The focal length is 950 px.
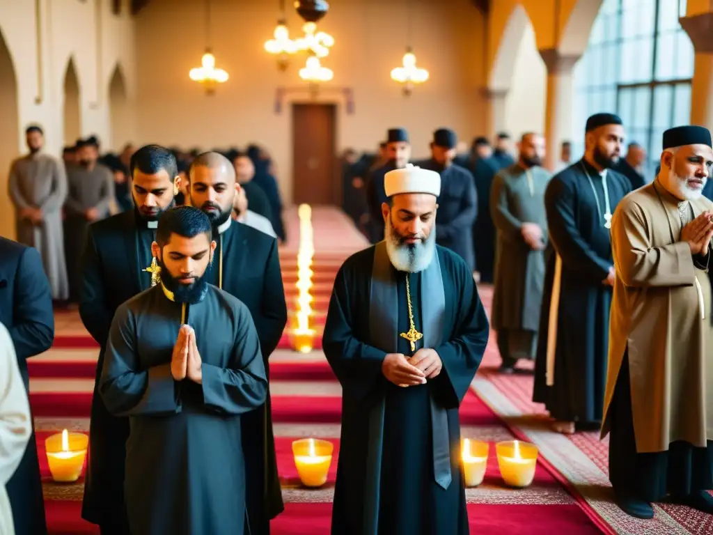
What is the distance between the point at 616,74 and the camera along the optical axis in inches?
645

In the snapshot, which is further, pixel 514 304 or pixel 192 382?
pixel 514 304

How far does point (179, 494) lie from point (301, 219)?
652 inches

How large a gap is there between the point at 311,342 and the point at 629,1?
34.0 feet

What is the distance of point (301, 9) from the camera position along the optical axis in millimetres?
8891

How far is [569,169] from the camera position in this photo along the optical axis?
5.86 m

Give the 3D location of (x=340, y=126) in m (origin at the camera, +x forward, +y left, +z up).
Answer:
(22.25, 0.37, 3.31)

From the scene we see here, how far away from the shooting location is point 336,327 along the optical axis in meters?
3.57

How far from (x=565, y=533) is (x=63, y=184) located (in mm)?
7328

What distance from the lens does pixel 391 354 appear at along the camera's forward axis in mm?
3467

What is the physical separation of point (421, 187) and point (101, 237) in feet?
4.45

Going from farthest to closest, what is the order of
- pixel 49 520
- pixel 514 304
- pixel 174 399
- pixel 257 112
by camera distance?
pixel 257 112
pixel 514 304
pixel 49 520
pixel 174 399

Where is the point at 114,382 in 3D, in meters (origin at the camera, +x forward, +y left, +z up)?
(3.09, 0.79, -0.37)

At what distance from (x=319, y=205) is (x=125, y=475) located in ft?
67.5

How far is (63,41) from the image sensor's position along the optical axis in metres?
14.4

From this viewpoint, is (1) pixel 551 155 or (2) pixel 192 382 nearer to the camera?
(2) pixel 192 382

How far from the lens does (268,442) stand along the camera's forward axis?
392 cm

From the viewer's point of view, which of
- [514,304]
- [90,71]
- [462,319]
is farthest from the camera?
[90,71]

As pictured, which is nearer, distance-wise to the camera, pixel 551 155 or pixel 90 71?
pixel 551 155

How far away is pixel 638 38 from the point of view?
50.0 ft

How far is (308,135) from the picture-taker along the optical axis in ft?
74.9

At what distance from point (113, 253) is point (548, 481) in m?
2.68

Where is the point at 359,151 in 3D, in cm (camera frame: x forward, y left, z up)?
(2248, -7, 275)
